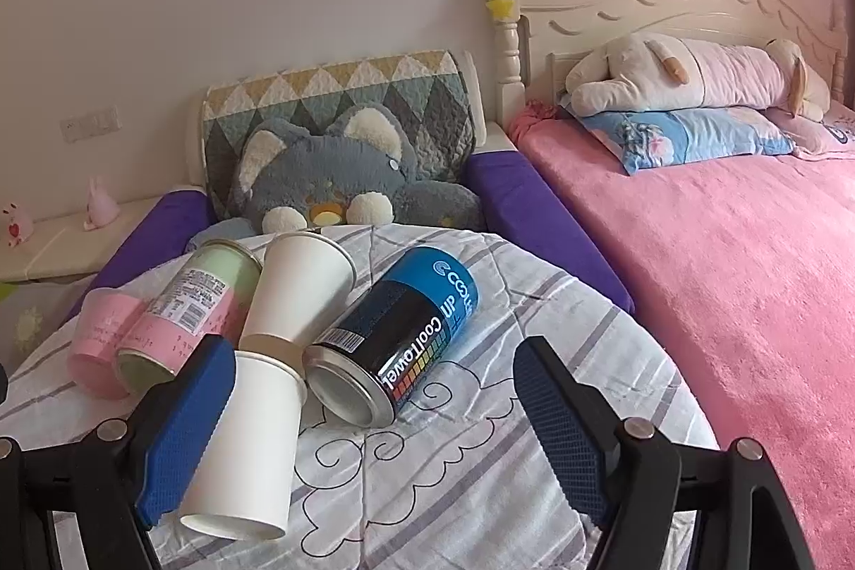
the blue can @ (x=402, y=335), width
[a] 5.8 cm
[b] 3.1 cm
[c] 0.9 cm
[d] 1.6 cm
[a]
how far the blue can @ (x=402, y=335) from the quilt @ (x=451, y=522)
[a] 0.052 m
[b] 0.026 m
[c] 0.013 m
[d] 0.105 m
[d]
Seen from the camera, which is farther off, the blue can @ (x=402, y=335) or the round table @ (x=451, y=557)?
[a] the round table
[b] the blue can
[b]
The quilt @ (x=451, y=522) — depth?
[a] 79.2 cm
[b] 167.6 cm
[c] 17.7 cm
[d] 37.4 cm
[c]
